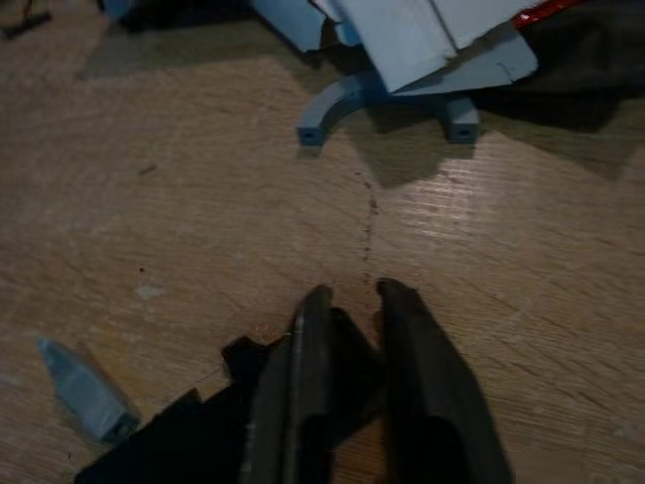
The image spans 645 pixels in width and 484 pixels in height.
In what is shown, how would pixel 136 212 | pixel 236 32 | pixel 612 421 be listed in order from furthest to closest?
pixel 236 32
pixel 136 212
pixel 612 421

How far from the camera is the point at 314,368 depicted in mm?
77

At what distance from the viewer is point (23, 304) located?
0.478 feet

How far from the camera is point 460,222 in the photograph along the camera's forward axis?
0.121 metres

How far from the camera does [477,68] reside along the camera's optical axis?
12.5cm

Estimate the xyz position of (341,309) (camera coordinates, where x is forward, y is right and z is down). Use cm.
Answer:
(11.6, 0.5, 2.0)

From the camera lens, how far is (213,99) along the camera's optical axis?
173mm

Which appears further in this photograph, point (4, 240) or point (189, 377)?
point (4, 240)

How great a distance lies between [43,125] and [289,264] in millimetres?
152

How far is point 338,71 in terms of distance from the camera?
16.3cm

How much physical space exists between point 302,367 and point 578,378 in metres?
0.069

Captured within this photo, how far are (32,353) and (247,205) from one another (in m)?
0.086

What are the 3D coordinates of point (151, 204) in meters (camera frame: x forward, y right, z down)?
(0.153, -0.064, -0.013)

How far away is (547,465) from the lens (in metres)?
0.091

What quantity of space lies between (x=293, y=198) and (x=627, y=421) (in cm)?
10.7

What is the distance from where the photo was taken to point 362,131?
14.5 centimetres

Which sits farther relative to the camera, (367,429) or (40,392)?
(40,392)

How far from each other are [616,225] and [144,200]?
0.155 m

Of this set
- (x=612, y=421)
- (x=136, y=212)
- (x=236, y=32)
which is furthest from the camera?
(x=236, y=32)

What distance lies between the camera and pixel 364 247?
4.91 inches

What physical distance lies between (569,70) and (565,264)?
61mm

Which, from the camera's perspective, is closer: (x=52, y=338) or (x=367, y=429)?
(x=367, y=429)

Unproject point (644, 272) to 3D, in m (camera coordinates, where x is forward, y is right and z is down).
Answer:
(0.105, 0.083, 0.009)
